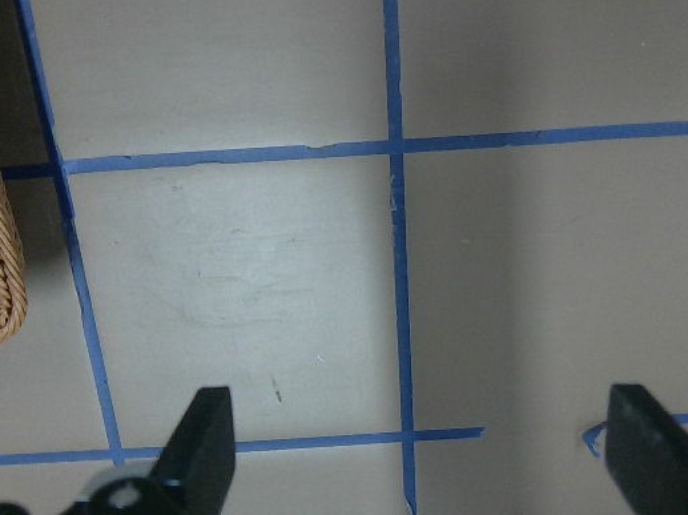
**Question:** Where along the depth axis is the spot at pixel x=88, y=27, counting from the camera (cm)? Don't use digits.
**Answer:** forty-two centimetres

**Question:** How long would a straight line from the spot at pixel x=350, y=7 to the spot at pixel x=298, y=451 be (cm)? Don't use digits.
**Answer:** thirty-five centimetres

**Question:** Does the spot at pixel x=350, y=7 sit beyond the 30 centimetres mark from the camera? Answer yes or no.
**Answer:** yes

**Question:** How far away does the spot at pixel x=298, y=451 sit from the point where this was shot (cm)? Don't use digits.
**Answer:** fifty-two centimetres

